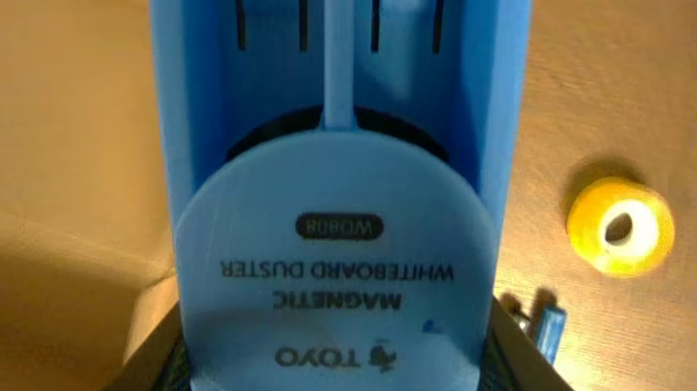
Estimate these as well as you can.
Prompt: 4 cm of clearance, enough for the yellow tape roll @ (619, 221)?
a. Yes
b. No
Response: b

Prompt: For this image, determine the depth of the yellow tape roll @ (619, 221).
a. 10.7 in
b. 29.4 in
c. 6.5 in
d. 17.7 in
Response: a

